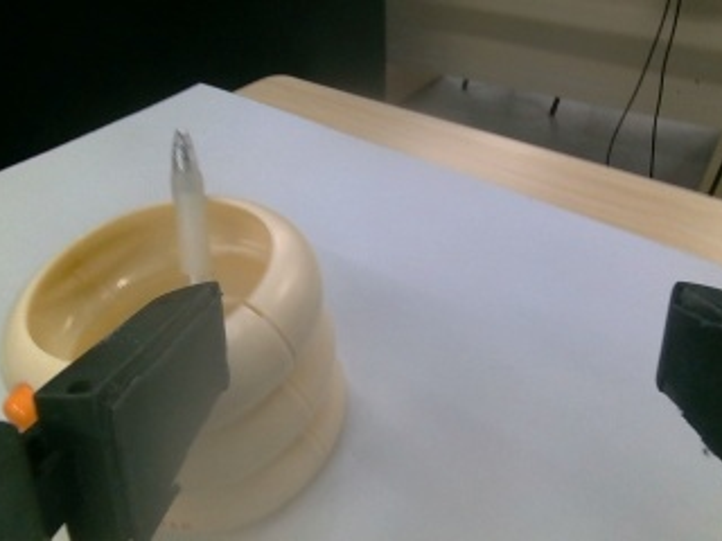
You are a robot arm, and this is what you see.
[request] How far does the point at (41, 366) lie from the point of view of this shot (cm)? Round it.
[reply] It's about 14 cm away.
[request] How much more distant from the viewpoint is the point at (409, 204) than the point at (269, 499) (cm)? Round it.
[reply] 16 cm farther.
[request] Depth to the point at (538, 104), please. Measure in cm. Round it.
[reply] About 186 cm from the camera.
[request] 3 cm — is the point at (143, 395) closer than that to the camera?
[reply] No.
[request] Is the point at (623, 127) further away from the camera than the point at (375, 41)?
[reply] Yes.
